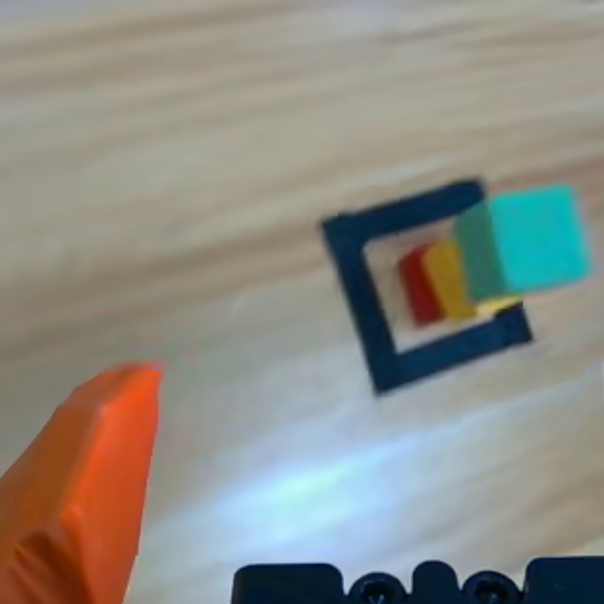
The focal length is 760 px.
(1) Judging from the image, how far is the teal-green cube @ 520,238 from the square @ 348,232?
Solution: 10.9 cm.
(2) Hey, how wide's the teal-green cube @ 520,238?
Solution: 5.7 cm.
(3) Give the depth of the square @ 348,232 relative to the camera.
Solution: 41.9 cm.
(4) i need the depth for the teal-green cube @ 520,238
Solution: 34.2 cm.
